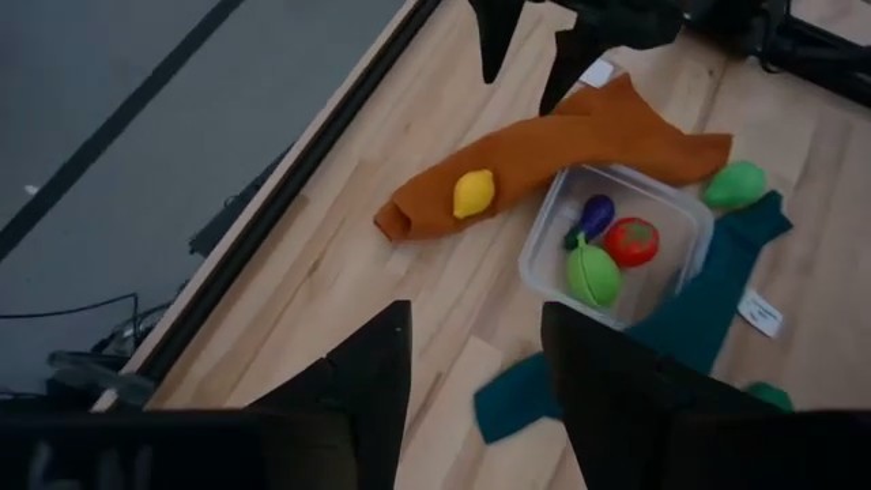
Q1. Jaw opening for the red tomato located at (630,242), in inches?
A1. approx. 2.1 in

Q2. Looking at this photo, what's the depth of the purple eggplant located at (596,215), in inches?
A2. approx. 19.4 in

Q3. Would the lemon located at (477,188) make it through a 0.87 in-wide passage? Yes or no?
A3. no

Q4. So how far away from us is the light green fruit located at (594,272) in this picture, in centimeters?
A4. approx. 45.8 cm

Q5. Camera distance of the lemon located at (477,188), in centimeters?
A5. approx. 49.2 cm

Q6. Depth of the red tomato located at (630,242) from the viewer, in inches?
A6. approx. 18.5 in

